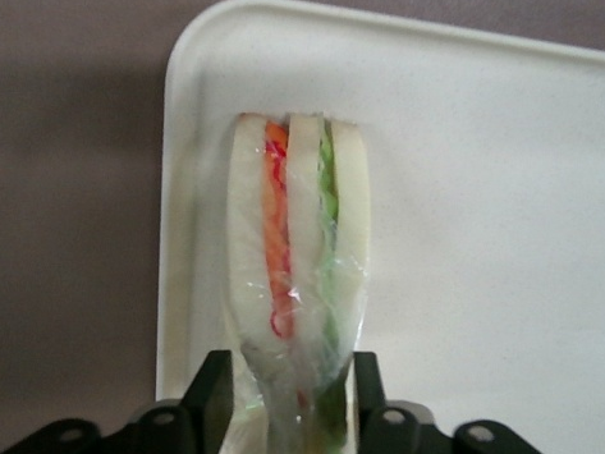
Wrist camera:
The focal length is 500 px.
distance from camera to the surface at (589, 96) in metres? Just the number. 0.198
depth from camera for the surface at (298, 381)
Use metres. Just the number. 0.149
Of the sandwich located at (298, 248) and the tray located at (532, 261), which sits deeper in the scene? tray
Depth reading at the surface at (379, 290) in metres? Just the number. 0.224
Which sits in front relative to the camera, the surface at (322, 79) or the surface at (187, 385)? surface at (322, 79)
